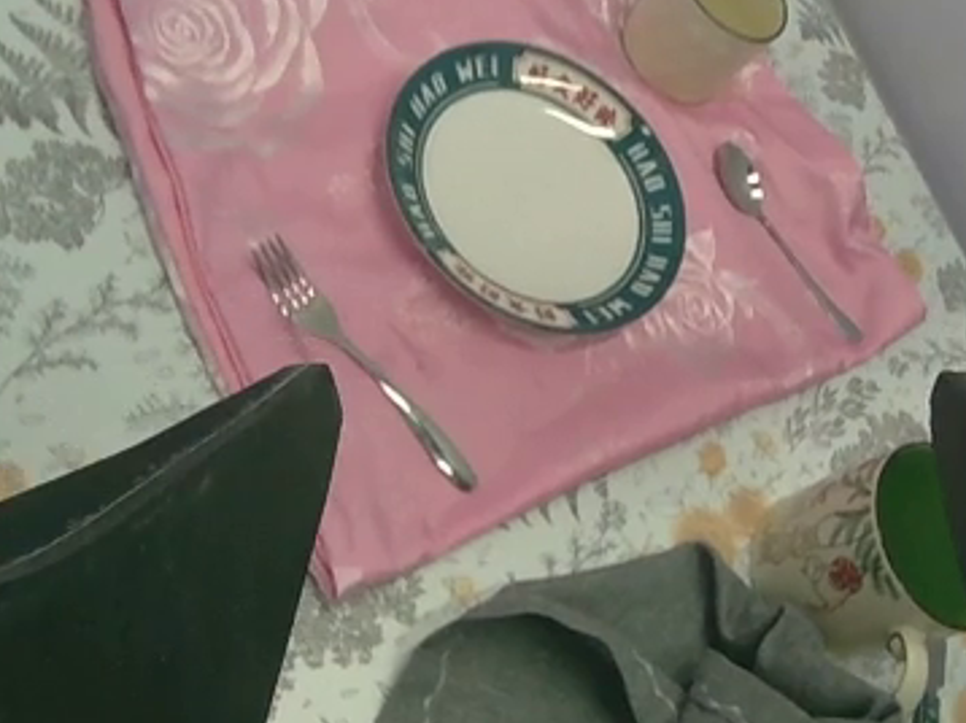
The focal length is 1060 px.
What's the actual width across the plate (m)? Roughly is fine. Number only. 0.20
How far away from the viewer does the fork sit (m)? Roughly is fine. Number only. 0.54
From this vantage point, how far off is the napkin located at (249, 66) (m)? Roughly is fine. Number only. 0.58
